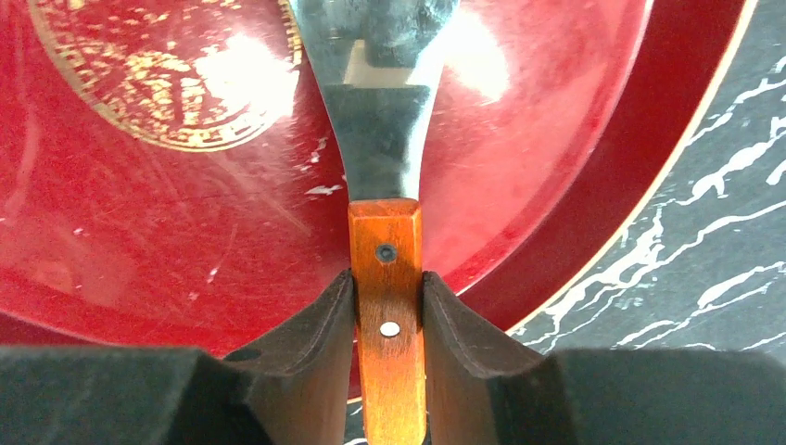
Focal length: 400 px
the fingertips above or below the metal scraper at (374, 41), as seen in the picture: below
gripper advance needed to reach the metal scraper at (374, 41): 3 cm
